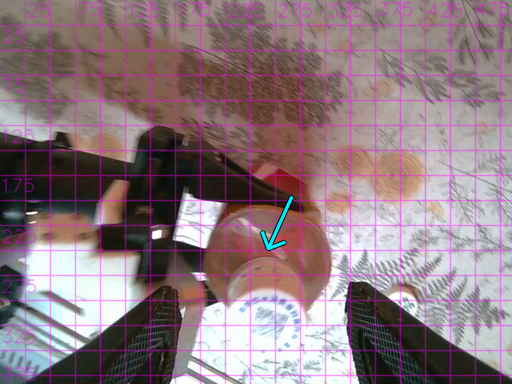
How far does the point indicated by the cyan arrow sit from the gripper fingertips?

0.056 m

